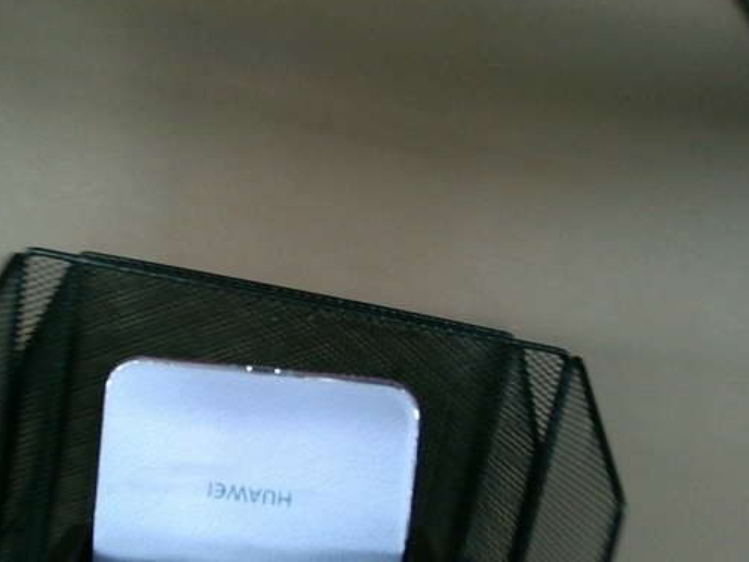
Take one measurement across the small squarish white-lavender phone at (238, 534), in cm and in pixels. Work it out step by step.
Physical size ≈ 7.7 cm
Edge pixels: (94, 523), (405, 548)
Size in the image = √((405 − 94)² + (548 − 523)²) = 312 px
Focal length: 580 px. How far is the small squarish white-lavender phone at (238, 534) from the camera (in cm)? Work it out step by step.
Distance = focal length × physical size / size in the image = 580 × 7.7 / 312 = 14.3 cm
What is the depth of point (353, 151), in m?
0.310
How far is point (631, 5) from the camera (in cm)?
31.0
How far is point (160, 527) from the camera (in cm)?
14.2
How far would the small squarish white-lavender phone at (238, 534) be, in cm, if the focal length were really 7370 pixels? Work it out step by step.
Distance = focal length × physical size / size in the image = 7370 × 7.7 / 312 = 181.9 cm
